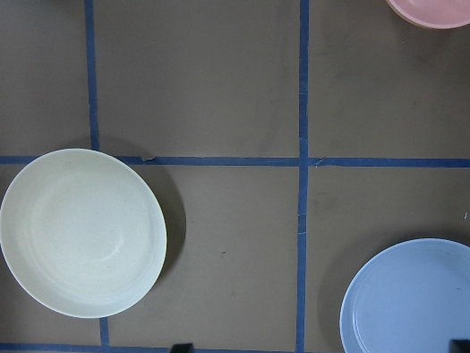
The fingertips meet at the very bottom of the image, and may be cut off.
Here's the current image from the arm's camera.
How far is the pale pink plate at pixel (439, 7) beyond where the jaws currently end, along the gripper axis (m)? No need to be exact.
approx. 0.31m
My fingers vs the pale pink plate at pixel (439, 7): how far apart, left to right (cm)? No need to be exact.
15cm to the right
